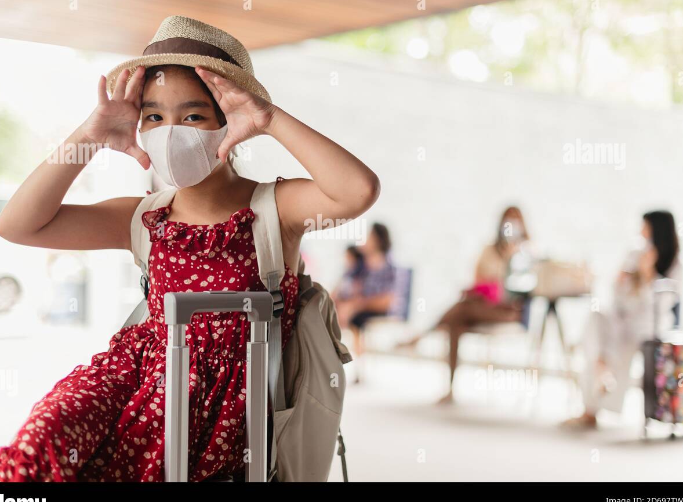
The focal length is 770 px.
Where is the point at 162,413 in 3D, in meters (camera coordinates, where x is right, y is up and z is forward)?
(-0.36, -0.32, 1.52)

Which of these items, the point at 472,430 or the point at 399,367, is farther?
the point at 399,367

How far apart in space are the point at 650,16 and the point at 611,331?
7.94 meters

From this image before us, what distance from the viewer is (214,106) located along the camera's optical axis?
5.41 ft

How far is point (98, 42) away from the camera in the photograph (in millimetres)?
2876

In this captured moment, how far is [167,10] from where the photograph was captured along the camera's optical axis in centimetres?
254

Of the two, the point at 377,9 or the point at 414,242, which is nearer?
the point at 377,9

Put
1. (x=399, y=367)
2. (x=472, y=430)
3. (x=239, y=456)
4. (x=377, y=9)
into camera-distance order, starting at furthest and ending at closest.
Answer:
(x=399, y=367) → (x=472, y=430) → (x=377, y=9) → (x=239, y=456)

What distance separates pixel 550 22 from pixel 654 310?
8.40 metres

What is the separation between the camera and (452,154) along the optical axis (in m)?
7.10

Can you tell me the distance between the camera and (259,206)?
1676 millimetres

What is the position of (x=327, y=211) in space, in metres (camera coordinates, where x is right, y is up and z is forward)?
(-0.03, 0.08, 1.58)

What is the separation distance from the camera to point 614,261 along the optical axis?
25.0 feet

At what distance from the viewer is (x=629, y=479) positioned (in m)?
3.56

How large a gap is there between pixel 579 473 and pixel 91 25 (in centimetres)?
289

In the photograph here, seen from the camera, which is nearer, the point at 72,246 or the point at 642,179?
the point at 72,246

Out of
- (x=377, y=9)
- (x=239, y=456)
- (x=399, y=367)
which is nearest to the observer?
(x=239, y=456)

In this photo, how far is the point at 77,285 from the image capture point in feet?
25.4

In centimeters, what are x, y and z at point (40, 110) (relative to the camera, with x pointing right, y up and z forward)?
(-327, 153, 839)

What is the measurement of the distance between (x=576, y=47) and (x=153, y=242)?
11008 mm

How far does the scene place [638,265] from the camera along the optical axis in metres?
4.57

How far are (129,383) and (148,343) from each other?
4.4 inches

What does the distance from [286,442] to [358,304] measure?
432 cm
